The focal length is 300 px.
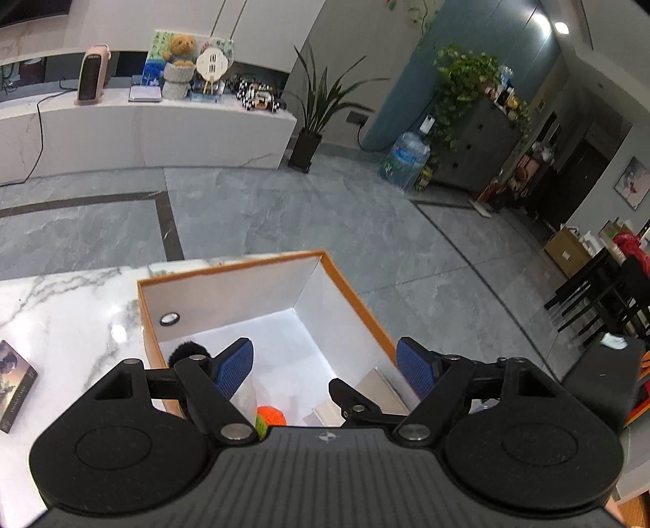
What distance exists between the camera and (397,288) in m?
1.272

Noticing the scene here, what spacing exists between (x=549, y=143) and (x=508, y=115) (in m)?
2.677

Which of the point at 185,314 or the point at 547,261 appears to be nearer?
the point at 185,314

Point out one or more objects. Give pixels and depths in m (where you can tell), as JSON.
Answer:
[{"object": "flat pale card", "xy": [382, 389], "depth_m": 0.296}, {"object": "marble table", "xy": [73, 308], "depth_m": 0.272}, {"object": "orange knitted ball", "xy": [271, 416], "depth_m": 0.265}, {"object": "orange-rimmed white box", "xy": [345, 284], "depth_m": 0.334}, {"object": "boxed card deck", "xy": [14, 385]}]

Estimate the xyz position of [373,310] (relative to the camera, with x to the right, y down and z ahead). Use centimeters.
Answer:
(17.3, 14.3, 111.5)

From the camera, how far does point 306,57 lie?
1.330m

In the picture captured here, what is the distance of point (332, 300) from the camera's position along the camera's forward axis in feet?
1.166

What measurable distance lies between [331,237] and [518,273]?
1.767 metres

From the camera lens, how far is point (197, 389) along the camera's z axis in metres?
0.077

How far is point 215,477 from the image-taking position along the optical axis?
4.5 cm

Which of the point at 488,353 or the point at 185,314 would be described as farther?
the point at 488,353

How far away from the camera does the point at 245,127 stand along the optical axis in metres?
1.267

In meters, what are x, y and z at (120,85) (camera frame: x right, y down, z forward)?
(-0.987, -0.888, 0.986)

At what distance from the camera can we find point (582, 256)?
8.897 ft

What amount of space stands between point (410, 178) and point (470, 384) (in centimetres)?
215.5

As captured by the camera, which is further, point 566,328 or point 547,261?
point 547,261

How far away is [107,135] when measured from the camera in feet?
2.965

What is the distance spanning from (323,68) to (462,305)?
148.7 cm
